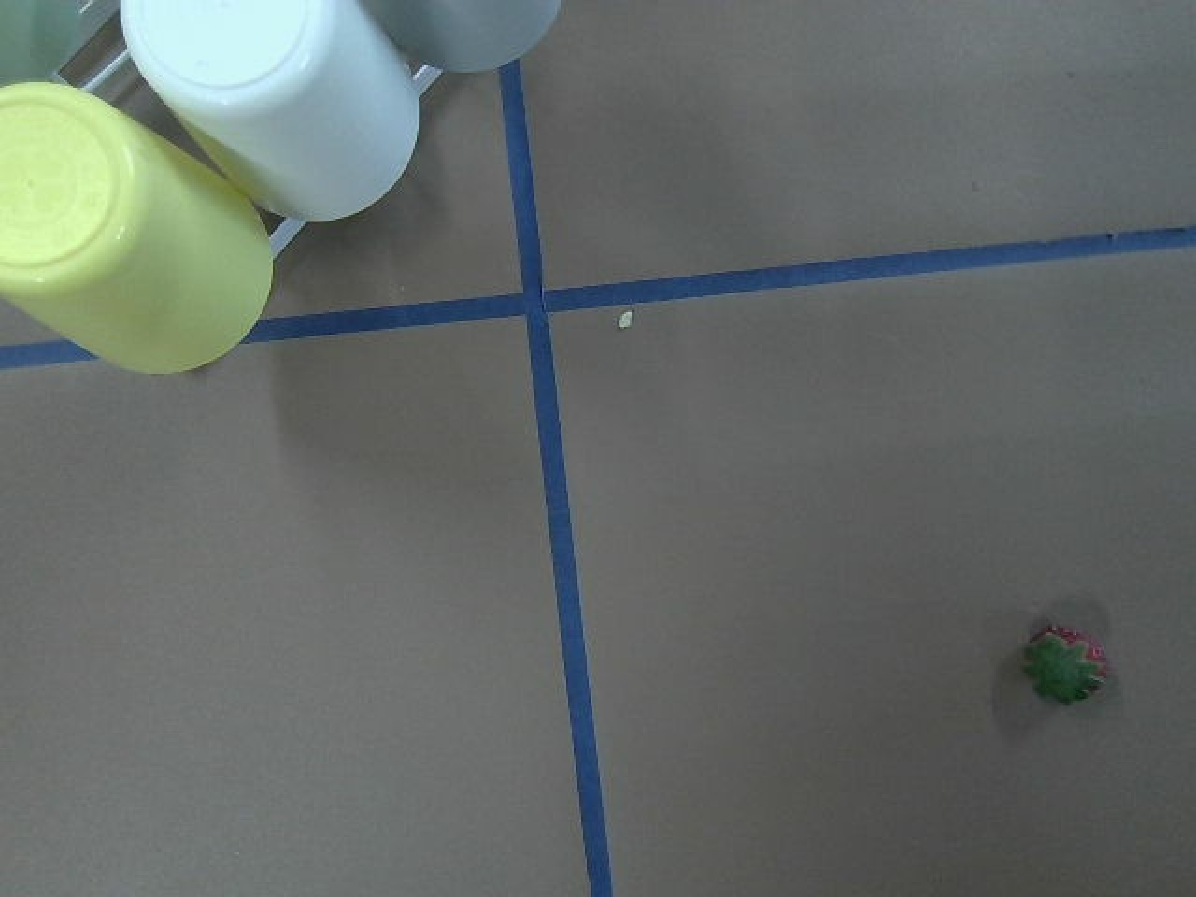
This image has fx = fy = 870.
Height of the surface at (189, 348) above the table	9.5cm
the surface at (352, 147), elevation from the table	11.3cm
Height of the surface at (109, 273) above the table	14.9cm
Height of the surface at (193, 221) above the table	12.9cm
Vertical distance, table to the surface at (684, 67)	0.0cm
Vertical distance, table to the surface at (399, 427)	0.0cm
